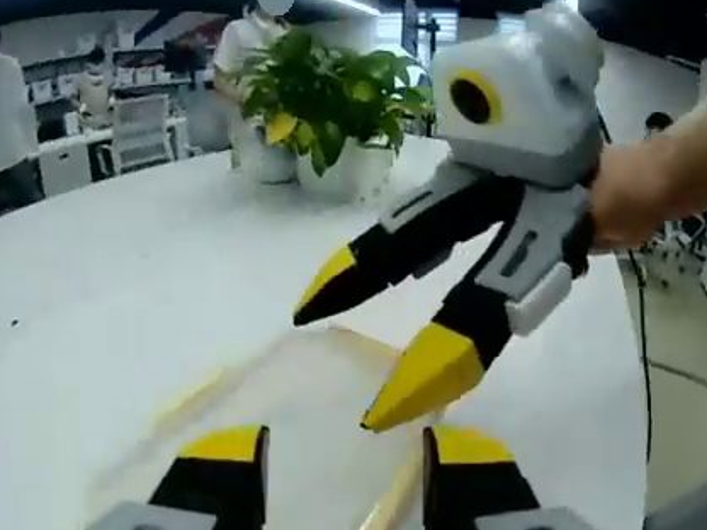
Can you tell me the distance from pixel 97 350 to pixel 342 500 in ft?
0.830

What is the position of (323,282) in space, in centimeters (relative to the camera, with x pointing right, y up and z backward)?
(-1.5, -0.9, -18.7)

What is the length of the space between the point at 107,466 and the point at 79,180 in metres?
2.832

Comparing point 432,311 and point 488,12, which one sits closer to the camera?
point 432,311

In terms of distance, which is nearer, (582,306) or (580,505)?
(580,505)

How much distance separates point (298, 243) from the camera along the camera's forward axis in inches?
19.74

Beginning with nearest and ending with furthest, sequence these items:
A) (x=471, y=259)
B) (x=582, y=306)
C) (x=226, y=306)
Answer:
(x=226, y=306) → (x=582, y=306) → (x=471, y=259)

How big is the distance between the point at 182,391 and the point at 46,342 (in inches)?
7.03

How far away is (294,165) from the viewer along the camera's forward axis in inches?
30.14

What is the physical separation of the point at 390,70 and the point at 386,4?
5.860m

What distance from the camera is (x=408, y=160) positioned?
1.115 metres

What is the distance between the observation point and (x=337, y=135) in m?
0.583

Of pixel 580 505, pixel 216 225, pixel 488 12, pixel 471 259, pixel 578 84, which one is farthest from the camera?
pixel 488 12

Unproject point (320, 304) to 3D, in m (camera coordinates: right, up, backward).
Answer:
(-0.018, -0.021, -0.189)

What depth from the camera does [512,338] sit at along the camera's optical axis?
0.333 meters

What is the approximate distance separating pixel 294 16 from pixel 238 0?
1.084 metres

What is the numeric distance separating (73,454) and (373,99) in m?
0.603

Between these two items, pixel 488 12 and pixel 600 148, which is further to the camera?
pixel 488 12

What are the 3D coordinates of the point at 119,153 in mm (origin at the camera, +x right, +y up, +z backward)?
(-1801, 855, -2251)

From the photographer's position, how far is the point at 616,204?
0.141m

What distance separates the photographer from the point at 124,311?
1.059ft

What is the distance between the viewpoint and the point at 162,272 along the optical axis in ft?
1.319

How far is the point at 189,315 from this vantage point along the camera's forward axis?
33.3 cm
